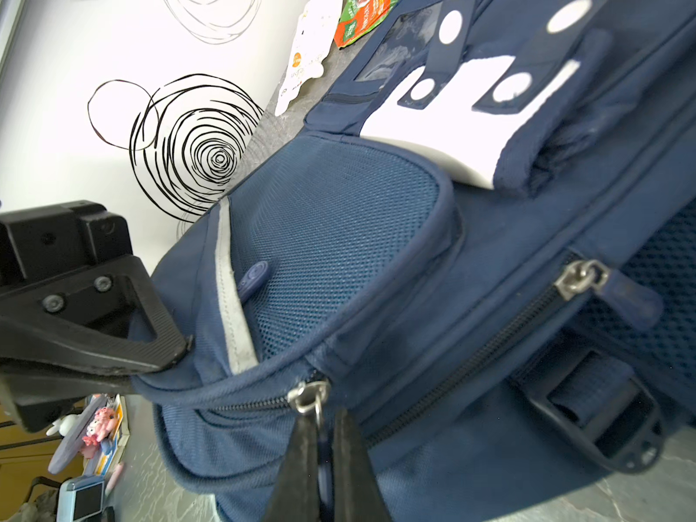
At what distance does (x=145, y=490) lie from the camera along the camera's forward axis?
0.479m

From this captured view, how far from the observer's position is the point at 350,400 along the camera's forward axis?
3.72 inches

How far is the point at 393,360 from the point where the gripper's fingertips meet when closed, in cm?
3.0

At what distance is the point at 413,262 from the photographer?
9.7cm

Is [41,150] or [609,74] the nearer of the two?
[609,74]

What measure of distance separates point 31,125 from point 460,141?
0.722 m

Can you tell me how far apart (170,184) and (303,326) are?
0.684 meters

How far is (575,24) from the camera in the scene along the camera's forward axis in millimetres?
111

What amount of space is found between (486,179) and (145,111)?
681mm

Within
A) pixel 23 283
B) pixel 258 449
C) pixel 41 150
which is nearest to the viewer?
pixel 258 449

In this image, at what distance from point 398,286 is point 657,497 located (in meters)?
0.169

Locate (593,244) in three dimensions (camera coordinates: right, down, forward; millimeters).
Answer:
(75, -5, 95)

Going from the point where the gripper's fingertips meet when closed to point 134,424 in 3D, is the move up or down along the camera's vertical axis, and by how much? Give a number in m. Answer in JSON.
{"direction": "down", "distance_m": 0.280}

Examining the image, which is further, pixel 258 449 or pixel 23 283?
pixel 23 283

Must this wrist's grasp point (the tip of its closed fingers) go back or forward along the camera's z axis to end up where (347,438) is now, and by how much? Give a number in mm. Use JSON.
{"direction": "back", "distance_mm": 18}

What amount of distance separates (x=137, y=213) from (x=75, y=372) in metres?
0.635

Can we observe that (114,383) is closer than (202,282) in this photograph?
Yes

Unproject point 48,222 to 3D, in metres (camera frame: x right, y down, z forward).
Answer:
(-0.150, -0.018, 0.134)

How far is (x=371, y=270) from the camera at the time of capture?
0.325ft

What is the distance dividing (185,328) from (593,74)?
0.606 ft

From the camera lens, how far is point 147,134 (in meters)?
0.568

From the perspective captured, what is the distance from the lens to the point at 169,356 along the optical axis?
0.116 metres

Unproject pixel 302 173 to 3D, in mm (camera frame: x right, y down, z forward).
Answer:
(-29, -51, 179)

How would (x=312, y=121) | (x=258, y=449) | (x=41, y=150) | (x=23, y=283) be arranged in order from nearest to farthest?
(x=258, y=449)
(x=23, y=283)
(x=312, y=121)
(x=41, y=150)

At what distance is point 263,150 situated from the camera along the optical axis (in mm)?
563

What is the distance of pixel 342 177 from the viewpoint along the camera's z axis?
150 mm

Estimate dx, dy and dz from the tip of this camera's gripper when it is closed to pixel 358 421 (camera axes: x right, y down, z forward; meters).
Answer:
(0.012, -0.001, 0.001)
